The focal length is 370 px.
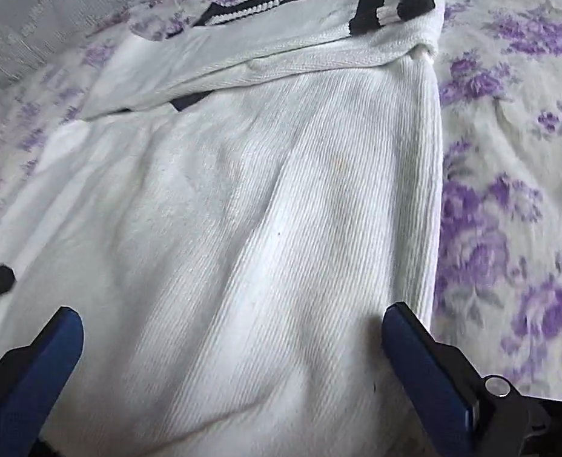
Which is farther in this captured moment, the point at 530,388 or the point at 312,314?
the point at 312,314

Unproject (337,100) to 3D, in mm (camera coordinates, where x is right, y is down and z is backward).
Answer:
(32, -69, -193)

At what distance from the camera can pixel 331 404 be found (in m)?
0.101

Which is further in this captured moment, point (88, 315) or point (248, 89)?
point (248, 89)

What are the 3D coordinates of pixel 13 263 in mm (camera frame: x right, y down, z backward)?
(-188, 28, -215)

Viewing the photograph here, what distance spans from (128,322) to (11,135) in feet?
1.613

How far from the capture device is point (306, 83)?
0.215 metres

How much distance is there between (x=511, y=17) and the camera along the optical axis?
0.619 ft

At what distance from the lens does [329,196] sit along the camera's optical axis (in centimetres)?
15.2

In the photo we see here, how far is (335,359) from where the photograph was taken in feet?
0.359

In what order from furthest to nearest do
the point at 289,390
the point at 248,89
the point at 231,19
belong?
the point at 231,19, the point at 248,89, the point at 289,390

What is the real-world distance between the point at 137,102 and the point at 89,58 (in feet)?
1.028

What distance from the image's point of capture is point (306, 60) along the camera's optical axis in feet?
0.720

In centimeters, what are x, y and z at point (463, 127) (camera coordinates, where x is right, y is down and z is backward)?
(8.2, -4.3, -14.8)

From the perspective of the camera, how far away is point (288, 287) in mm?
131

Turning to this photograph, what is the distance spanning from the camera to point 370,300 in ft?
0.389

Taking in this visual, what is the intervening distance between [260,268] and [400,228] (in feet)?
0.175

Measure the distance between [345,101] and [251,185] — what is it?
0.233 feet

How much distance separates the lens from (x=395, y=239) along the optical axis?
0.421 feet

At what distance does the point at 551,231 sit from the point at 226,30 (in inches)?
12.22

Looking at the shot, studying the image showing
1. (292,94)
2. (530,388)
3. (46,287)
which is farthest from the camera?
(292,94)

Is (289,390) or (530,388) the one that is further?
(289,390)

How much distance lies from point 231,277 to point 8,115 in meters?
0.704
